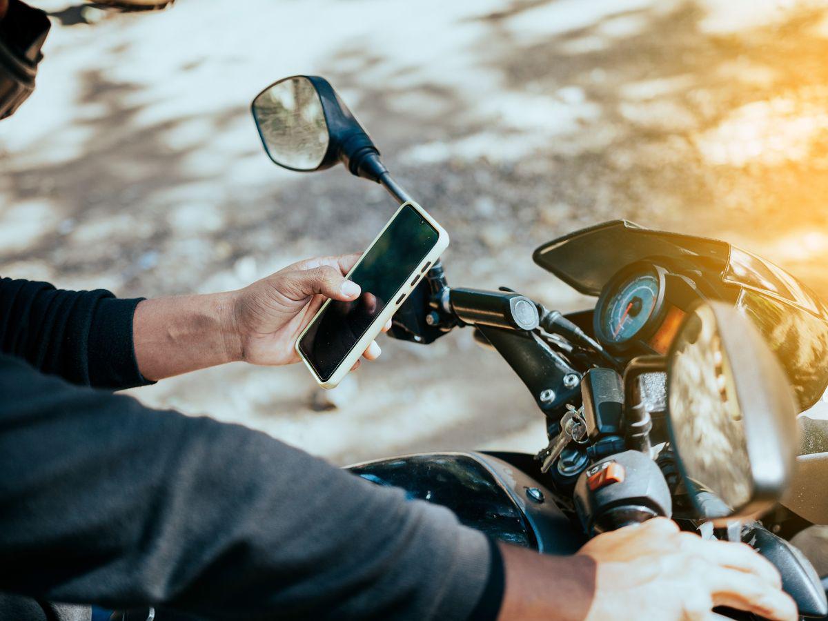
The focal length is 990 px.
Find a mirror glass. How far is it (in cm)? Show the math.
Position in the image: (708, 417)
Edges: (691, 314), (726, 516)
Apparent span = √((726 - 691)² + (516 - 314)²) = 205 px
Actual span ≈ 12.2 cm
Distance = focal length × actual span / apparent span = 990 × 12.2 / 205 = 58.9 cm
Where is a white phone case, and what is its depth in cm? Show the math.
Position in the image: (388, 306)
Edges: (317, 382), (436, 222)
Apparent span = √((436 - 317)² + (382 - 222)²) = 199 px
Actual span ≈ 16.1 cm
Distance = focal length × actual span / apparent span = 990 × 16.1 / 199 = 80.1 cm
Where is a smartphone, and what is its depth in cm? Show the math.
Position in the image: (375, 295)
Edges: (312, 373), (430, 216)
Apparent span = √((430 - 312)² + (373 - 216)²) = 196 px
Actual span ≈ 16.1 cm
Distance = focal length × actual span / apparent span = 990 × 16.1 / 196 = 81.3 cm
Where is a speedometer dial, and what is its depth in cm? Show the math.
Position in the image: (629, 308)
Edges: (607, 340), (653, 274)
Apparent span = √((653 - 607)² + (340 - 274)²) = 80 px
Actual span ≈ 6.3 cm
Distance = focal length × actual span / apparent span = 990 × 6.3 / 80 = 78.0 cm
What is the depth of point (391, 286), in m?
0.800
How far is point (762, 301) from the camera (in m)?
0.701
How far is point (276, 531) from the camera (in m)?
0.568
